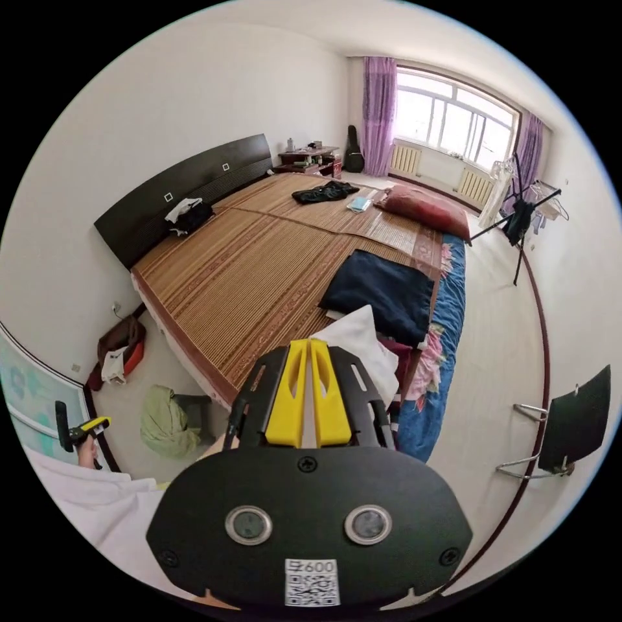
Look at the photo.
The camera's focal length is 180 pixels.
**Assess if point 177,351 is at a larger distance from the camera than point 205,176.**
no

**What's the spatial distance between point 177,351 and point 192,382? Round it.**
Approximately 24 inches.

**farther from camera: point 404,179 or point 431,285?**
My answer is point 404,179.

